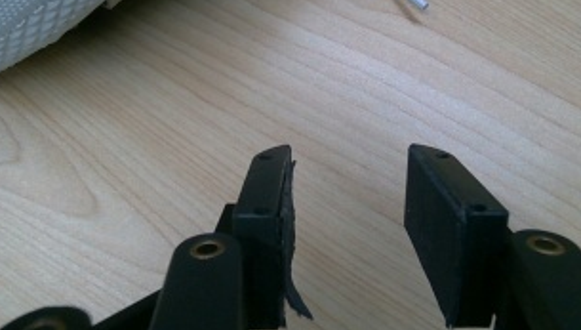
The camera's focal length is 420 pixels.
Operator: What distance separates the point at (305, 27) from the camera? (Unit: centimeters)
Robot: 16.6 centimeters.
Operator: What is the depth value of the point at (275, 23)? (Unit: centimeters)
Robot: 16.7 centimeters.
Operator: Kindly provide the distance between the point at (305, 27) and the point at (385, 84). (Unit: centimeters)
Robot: 4.0 centimeters.
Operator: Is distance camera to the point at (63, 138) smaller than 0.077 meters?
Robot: No.
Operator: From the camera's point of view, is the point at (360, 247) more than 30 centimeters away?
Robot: No.
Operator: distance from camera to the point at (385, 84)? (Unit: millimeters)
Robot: 159 millimeters.
